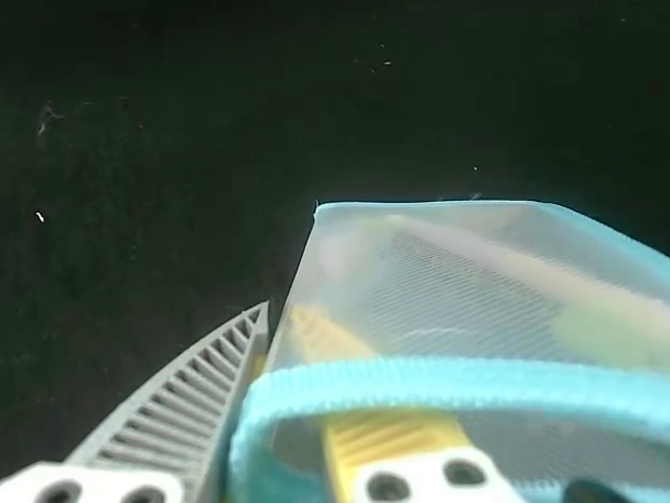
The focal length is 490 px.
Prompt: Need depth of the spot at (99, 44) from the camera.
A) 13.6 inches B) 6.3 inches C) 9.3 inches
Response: C)

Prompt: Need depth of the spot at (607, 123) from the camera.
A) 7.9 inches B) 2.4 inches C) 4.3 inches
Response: A)

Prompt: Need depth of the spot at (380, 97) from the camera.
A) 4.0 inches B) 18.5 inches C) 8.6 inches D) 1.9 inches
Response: C)

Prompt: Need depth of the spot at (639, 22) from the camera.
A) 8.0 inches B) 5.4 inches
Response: A)

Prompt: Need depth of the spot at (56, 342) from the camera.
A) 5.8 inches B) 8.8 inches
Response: B)

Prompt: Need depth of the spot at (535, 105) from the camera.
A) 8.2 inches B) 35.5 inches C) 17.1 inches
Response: A)

